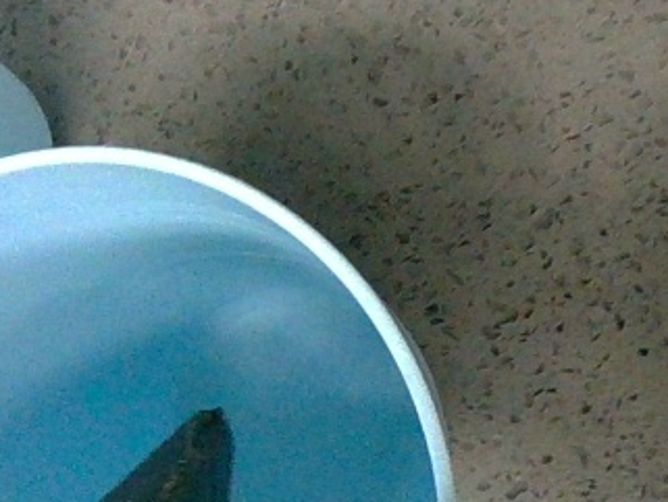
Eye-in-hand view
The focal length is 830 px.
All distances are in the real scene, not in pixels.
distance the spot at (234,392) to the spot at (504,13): 0.098 m
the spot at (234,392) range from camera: 0.173 m
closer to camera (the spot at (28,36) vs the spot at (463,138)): the spot at (463,138)
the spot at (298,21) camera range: 0.186 m
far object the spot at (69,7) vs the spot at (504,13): the spot at (69,7)
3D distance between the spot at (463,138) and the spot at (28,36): 0.108 m
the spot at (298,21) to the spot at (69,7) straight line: 0.057 m
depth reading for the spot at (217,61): 0.190 m
